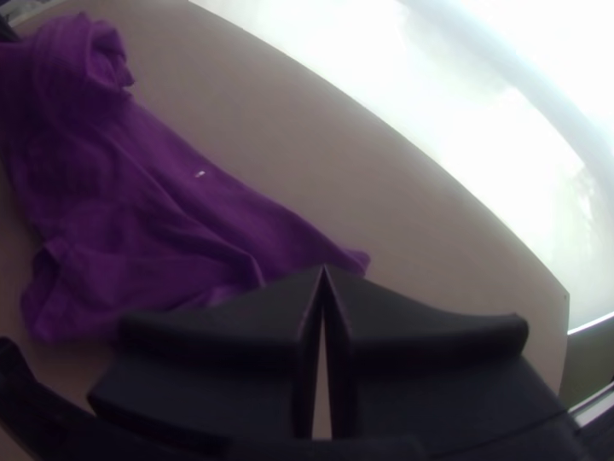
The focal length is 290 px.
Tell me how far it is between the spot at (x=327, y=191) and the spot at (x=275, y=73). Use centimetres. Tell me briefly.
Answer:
About 20.2 cm.
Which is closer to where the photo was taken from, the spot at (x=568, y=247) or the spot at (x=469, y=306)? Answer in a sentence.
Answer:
The spot at (x=469, y=306) is the nearer one.
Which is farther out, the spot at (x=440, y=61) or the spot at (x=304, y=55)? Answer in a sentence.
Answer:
The spot at (x=304, y=55) lies farther out.
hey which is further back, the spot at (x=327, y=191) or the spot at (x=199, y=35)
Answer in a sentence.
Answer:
The more distant is the spot at (x=199, y=35).
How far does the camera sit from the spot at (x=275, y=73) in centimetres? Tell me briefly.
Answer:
Somewhere near 36.6 cm.
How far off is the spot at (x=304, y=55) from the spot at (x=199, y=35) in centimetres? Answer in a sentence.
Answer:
The distance is about 23.6 cm.
